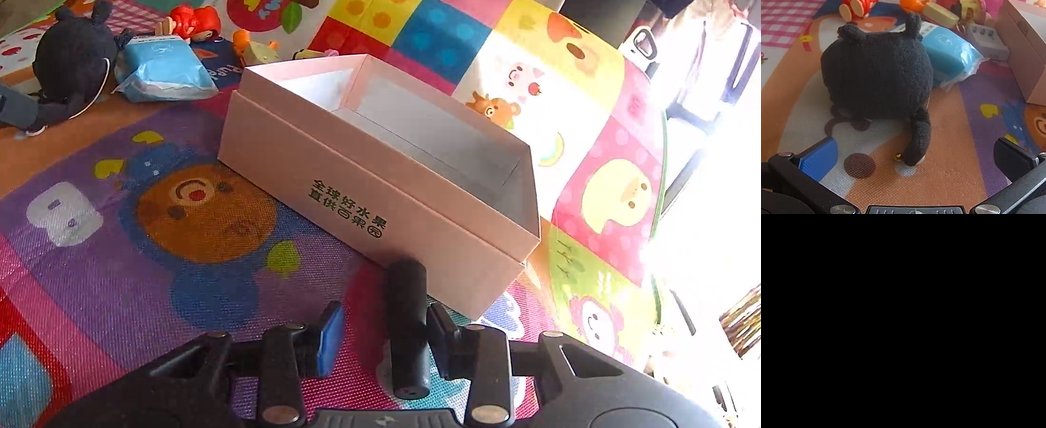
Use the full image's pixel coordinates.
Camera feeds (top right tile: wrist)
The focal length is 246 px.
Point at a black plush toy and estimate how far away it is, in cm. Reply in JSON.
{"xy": [877, 76], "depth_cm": 16.8}
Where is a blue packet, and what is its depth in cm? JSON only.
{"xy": [950, 53], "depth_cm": 22.6}
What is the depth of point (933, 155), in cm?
18.3
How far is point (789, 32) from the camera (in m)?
0.291
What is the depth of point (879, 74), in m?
0.168
